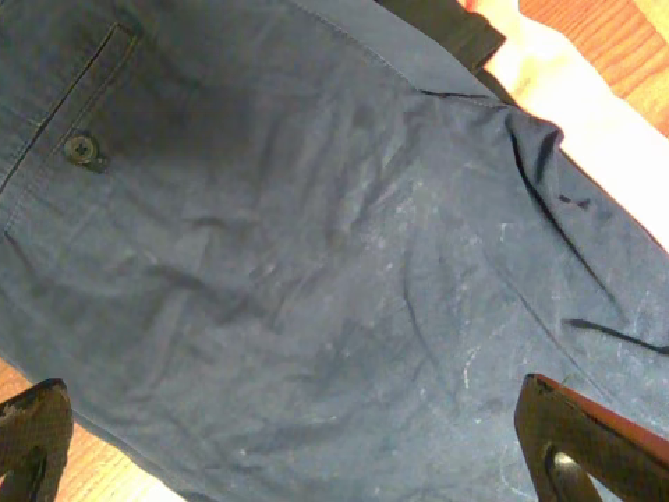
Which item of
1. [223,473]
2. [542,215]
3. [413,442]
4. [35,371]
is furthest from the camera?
[542,215]

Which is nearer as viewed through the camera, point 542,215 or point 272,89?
point 272,89

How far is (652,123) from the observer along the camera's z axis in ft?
1.097

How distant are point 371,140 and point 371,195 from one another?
32 millimetres

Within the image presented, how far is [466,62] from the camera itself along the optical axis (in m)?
0.278

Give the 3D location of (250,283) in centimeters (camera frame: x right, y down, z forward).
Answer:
(-4.7, 1.8, 24.6)

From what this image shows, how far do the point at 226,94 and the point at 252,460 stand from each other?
0.202m

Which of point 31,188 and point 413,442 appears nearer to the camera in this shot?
point 31,188

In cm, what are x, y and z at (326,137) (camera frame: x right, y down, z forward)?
(-0.5, -6.4, 25.4)

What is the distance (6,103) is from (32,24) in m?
0.045

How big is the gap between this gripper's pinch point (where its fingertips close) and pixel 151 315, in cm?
16.4

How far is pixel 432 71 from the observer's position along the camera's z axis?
0.873 feet

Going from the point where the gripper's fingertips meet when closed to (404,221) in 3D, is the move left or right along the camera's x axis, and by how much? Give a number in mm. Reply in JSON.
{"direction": "right", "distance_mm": 49}

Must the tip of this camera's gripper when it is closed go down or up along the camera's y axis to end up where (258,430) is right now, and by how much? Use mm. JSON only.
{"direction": "down", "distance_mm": 64}

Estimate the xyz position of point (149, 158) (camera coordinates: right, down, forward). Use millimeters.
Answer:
(-100, -50, 236)

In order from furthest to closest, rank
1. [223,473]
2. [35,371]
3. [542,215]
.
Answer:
[542,215]
[223,473]
[35,371]

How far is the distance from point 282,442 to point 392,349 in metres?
0.081

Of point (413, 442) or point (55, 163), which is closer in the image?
point (55, 163)

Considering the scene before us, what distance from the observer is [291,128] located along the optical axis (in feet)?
0.824

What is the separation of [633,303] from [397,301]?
15.6 cm

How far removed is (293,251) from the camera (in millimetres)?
251

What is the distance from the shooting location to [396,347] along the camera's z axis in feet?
0.863

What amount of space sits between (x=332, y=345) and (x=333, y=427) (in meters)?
0.046

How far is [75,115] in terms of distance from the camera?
0.746 ft

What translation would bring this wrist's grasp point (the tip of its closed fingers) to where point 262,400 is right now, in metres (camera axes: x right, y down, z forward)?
(-0.030, 0.048, 0.151)

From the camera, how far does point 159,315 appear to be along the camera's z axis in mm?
234

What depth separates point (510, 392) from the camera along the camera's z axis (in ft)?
0.909
